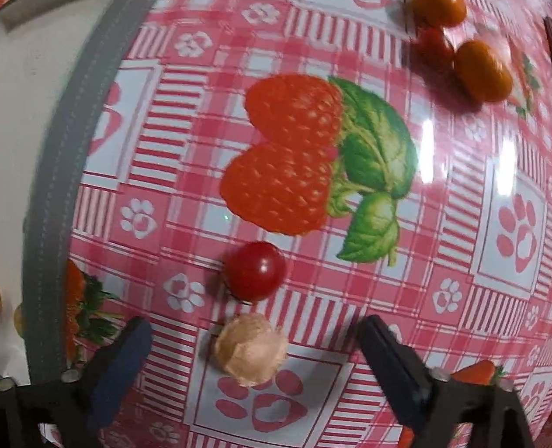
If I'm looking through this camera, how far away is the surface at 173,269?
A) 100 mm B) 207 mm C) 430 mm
A
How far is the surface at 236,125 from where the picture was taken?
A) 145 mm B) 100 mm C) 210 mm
B
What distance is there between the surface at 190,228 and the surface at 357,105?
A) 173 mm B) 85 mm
B
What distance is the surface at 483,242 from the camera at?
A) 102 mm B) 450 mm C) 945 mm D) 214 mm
A
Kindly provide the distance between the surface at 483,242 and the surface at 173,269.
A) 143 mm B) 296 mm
A
